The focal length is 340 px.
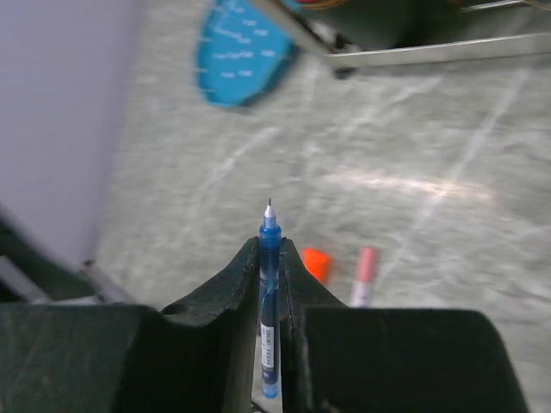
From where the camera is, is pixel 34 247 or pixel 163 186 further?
pixel 163 186

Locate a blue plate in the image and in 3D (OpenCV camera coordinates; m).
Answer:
[236,52], at (-0.063, -0.210, 0.462)

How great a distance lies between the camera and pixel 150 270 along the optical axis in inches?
22.25

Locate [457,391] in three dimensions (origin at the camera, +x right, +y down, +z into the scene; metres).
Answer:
(0.015, 0.016, 0.029)

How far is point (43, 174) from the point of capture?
0.660 m

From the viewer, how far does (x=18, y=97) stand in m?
0.614

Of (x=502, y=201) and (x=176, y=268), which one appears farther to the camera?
(x=176, y=268)

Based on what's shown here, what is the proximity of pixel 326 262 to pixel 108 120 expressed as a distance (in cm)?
62.8

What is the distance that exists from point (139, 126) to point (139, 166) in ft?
0.266

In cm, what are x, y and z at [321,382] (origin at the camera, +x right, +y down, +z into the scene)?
(0.4, 1.6, 3.0)

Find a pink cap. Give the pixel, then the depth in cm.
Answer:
(366, 273), 30.2 cm

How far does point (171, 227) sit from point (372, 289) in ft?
1.140

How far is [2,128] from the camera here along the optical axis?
0.604 m

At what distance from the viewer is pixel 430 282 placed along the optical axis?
27.1 centimetres

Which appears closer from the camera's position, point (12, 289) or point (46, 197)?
point (12, 289)

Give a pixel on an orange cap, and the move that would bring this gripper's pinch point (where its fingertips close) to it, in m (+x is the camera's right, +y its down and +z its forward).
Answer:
(315,261), offset (0.038, 0.037, 0.180)

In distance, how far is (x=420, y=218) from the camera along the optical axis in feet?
0.926

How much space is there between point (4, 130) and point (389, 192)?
68.4cm

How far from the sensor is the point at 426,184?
28.2 centimetres

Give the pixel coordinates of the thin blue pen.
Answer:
(270, 284)

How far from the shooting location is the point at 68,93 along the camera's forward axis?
667 mm
